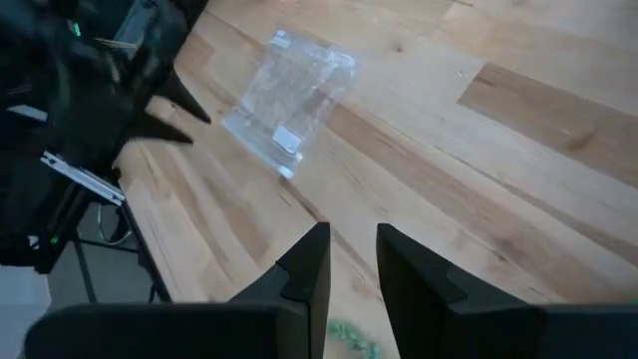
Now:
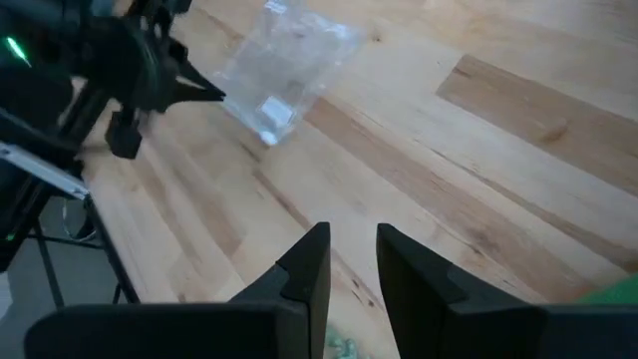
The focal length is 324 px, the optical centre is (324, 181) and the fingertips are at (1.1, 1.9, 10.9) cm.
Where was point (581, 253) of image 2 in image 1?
[611, 262]
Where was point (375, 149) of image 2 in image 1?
[397, 156]
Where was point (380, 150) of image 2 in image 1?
[402, 157]
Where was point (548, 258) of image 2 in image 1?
[577, 266]
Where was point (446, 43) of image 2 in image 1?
[467, 52]
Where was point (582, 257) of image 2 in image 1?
[612, 266]
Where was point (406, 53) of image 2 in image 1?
[427, 62]
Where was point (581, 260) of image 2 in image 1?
[611, 269]
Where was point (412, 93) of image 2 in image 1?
[433, 101]
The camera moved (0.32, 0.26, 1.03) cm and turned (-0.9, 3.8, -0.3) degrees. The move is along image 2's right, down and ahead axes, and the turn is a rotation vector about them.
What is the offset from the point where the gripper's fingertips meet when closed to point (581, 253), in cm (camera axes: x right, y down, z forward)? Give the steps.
Match in image 1: (611, 262)
Lens distortion: small
With the camera's turn undone = (611, 262) rotated by (0.9, -3.8, 0.3) degrees = (573, 254)
Parallax in x = 573 - 581 = -8 px, too small to triangulate
Estimated depth: about 21.1 cm
Right of the camera: about 17.0 cm
Down from the camera: about 4.8 cm
From the fingertips = (right, down, depth) - fingertips = (17.0, 4.8, 21.1) - (1.1, 1.9, 10.9) = (15.9, 2.9, 10.2) cm
Between the fingers? no
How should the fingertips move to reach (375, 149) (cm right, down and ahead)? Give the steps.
Match in image 1: (397, 156)
Lens distortion: small
With the camera's turn undone = (397, 156) rotated by (0.9, -3.8, 0.3) degrees = (375, 152)
Parallax in y = 152 - 149 = 3 px, too small to triangulate
Estimated depth: about 30.1 cm
Right of the camera = (x - centre x) * depth / focal length = (375 - 324) * 30.1 / 324 = 4.7 cm
Down from the camera = (y - centre y) * depth / focal length = (149 - 181) * 30.1 / 324 = -3.0 cm
From the fingertips = (right, down, depth) - fingertips = (4.7, -3.0, 30.1) - (1.1, 1.9, 10.9) = (3.6, -4.9, 19.2) cm
Between the fingers? no
